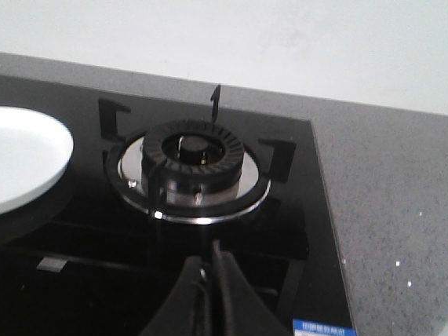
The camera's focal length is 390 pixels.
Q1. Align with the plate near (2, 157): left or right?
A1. left

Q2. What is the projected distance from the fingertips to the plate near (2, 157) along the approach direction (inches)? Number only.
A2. 11.7

